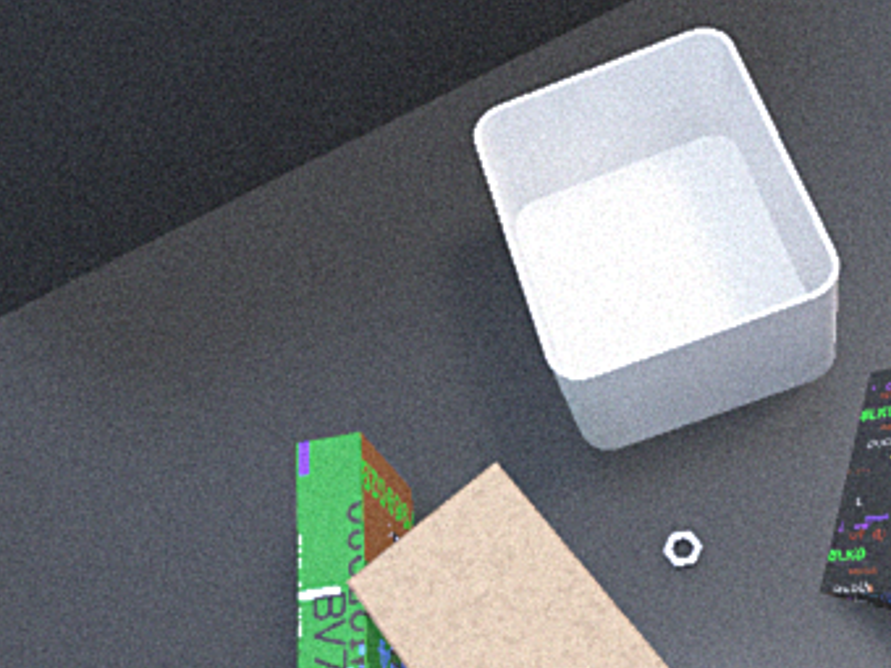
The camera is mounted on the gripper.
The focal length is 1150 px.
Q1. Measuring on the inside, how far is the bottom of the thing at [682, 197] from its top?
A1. About 69mm

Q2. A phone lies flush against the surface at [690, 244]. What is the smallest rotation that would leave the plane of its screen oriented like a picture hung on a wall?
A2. About 90°

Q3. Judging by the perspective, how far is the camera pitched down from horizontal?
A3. About 57°

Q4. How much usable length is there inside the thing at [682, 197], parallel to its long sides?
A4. About 133mm

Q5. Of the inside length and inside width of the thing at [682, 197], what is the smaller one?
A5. About 109mm

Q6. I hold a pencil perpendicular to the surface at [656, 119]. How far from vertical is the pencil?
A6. About 90°

